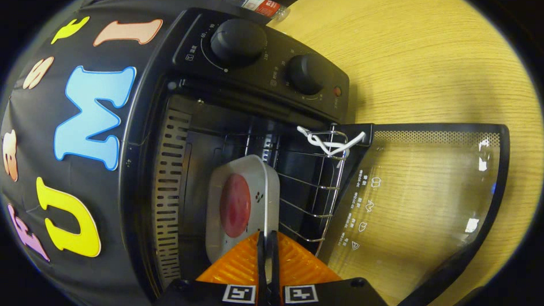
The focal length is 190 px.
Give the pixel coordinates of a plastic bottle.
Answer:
[250, 2]

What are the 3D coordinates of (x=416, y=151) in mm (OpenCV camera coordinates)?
(116, -2, 116)

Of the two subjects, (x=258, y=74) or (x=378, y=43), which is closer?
(x=258, y=74)

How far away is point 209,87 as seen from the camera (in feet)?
0.330

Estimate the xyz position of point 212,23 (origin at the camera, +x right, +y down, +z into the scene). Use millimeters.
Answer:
(-39, -100, 89)

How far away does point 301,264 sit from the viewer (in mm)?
89

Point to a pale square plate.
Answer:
(257, 174)

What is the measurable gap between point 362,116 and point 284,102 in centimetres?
9.1

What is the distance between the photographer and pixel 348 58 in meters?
0.193

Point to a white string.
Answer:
(331,145)

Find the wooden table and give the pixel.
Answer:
(417, 49)

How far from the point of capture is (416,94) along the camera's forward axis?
121 millimetres

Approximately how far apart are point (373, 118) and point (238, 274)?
0.179 metres

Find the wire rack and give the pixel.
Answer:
(313, 200)

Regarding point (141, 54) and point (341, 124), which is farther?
point (141, 54)

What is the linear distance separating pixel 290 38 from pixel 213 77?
7.8 centimetres

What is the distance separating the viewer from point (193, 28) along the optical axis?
0.083 m

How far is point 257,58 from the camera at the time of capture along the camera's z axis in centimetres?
10.6

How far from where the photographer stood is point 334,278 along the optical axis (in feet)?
0.234

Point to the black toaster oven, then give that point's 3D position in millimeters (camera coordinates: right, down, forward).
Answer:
(146, 119), at (-73, -23, 89)

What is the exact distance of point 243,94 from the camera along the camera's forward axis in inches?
4.45

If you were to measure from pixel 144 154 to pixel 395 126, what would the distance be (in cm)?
16.5

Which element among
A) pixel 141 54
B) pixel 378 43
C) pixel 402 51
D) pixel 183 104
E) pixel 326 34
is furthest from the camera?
pixel 141 54
